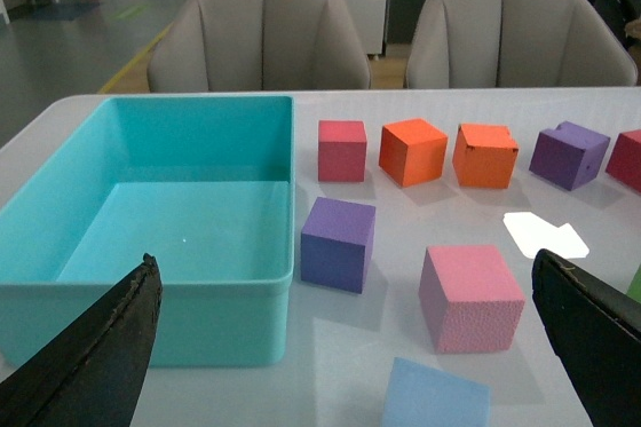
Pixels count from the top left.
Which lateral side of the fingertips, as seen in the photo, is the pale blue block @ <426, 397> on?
right
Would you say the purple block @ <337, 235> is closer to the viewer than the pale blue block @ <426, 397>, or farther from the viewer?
farther
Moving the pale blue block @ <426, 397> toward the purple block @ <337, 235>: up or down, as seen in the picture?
up
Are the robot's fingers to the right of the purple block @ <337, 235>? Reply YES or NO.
NO
